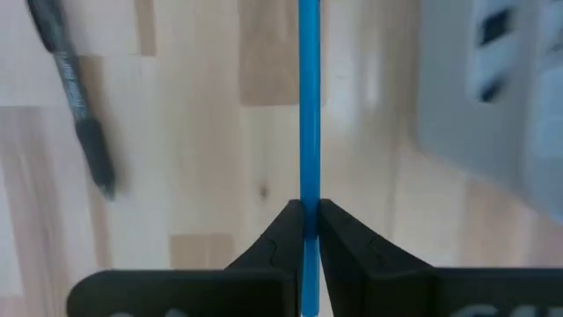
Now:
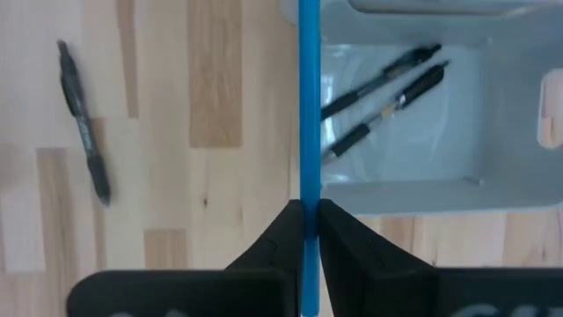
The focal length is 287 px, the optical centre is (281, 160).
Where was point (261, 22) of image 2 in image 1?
out of view
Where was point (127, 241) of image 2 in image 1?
[145, 252]
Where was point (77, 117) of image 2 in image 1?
[56, 53]
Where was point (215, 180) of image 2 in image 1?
[279, 157]
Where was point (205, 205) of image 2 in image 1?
[263, 197]
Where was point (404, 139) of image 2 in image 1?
out of view
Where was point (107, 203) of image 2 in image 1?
[111, 194]
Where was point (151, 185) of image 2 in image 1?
[179, 166]
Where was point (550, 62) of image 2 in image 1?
out of view
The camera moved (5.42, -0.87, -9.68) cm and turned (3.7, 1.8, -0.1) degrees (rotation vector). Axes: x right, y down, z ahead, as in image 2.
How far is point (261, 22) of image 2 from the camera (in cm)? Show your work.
Match in image 1: out of view, so can't triangulate
Estimated depth: about 24.9 cm
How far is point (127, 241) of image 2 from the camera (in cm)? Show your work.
Match in image 1: (145, 252)
Lens distortion: small
Corrected for the turn = (145, 252) rotated by (-3.7, -1.8, 0.1) degrees = (130, 274)
Parallax in y = 274 - 241 = 33 px
Pixels from centre = 274 - 160 = 114 px
Depth = (focal length * move down - pixels from centre * move ahead) / parallax = (287 * (-0.87) - 114 * (-9.68)) / 33 = (-249.69 - (-1103.52)) / 33 = 853.83 / 33 = 25.9 cm
